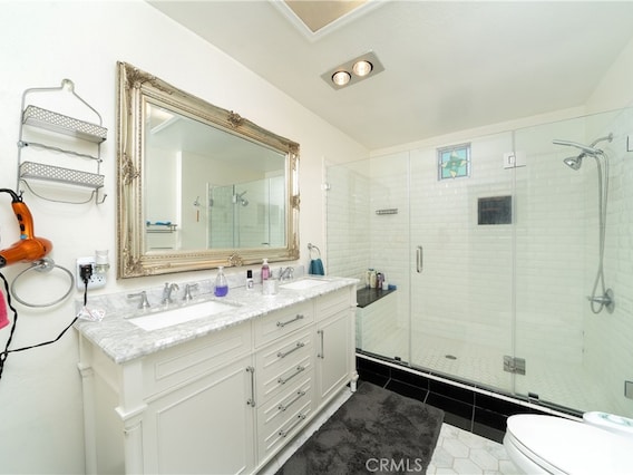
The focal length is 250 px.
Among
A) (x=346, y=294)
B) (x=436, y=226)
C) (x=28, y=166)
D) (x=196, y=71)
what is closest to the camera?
(x=28, y=166)

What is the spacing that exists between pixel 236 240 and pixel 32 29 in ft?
4.16

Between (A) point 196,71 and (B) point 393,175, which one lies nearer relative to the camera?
(A) point 196,71

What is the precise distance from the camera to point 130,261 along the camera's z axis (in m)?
1.24

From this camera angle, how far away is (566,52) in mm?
1603

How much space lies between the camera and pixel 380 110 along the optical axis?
240 centimetres

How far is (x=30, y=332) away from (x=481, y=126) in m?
3.77

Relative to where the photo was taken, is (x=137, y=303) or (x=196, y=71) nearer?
(x=137, y=303)

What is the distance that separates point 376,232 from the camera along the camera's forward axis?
3051 millimetres

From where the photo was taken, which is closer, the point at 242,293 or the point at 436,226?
the point at 242,293

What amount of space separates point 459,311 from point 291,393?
6.72 ft

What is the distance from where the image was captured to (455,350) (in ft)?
7.89

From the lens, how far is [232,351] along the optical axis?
1.11 m

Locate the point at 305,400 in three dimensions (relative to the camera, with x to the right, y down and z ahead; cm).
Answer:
(-6, 100, 153)

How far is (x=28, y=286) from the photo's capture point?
100 cm

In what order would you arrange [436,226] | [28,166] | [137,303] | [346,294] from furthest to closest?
1. [436,226]
2. [346,294]
3. [137,303]
4. [28,166]

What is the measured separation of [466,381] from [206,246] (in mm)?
2169

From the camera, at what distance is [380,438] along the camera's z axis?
1.50 metres

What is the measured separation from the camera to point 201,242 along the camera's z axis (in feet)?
5.12

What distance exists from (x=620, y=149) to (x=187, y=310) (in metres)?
2.89

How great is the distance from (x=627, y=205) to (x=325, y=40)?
217 centimetres

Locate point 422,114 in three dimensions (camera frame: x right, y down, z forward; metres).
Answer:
(1.06, -1.23, 2.46)

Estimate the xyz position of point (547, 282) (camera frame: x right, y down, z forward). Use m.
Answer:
(2.06, 0.40, 2.18)
